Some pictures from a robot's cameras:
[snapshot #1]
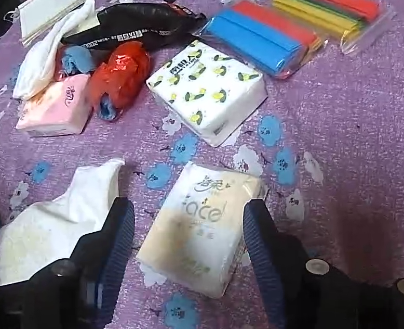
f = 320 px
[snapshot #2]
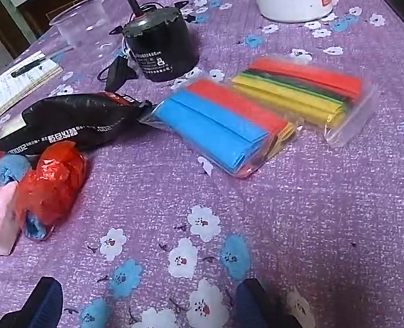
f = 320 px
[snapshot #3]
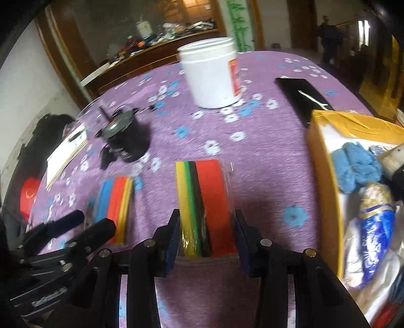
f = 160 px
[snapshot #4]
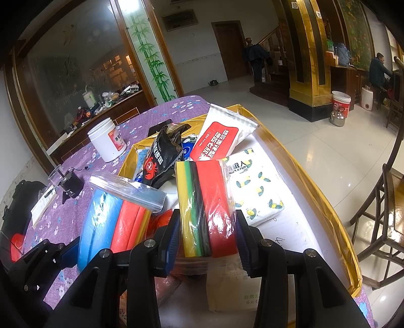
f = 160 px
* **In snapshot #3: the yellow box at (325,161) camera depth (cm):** 9.9
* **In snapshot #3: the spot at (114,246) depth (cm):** 13.5
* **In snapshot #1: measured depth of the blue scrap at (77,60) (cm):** 25.7
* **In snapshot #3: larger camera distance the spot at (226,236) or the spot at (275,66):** spot at (275,66)
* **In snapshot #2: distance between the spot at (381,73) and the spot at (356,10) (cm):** 13.5
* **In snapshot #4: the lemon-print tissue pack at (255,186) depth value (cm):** 13.5
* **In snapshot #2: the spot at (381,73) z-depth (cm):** 20.6
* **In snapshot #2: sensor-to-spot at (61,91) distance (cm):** 33.6
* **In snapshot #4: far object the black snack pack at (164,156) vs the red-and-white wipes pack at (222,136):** red-and-white wipes pack
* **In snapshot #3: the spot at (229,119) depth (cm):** 20.8
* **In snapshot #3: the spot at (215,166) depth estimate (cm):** 13.1
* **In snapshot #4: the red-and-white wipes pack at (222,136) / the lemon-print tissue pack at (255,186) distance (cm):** 9.1
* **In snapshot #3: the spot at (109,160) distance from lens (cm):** 20.7
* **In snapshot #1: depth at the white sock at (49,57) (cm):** 25.0
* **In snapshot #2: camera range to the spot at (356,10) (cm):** 29.0
